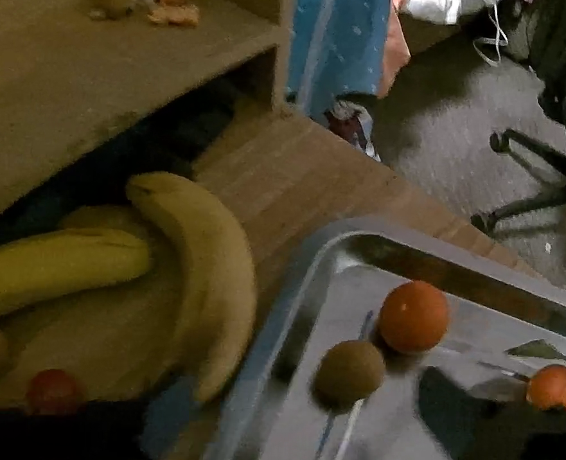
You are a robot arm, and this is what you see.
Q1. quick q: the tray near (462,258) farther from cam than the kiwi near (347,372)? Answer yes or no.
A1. yes

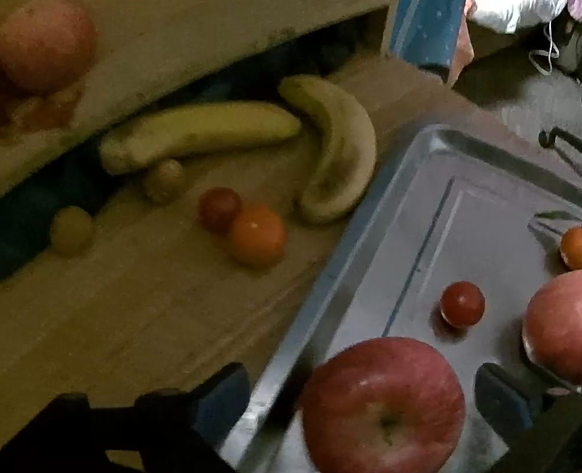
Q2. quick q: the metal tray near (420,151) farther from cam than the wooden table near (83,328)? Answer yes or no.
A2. yes

